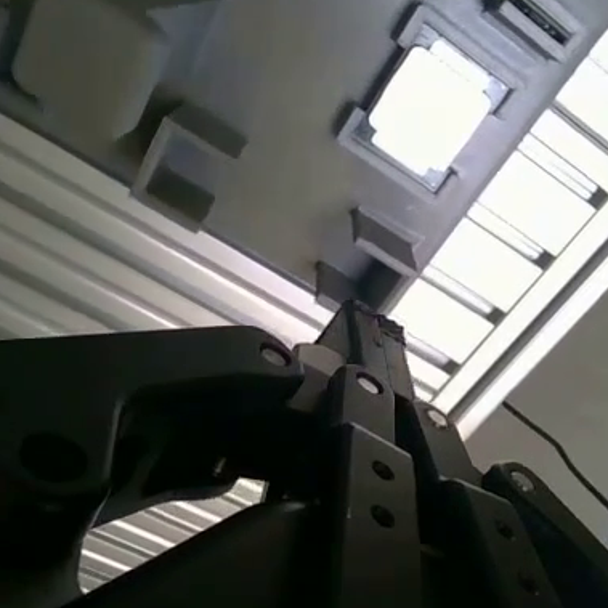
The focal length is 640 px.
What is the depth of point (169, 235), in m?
0.323
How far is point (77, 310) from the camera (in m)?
0.345
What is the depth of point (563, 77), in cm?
27.9
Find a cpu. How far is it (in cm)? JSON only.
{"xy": [433, 103], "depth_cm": 27.1}
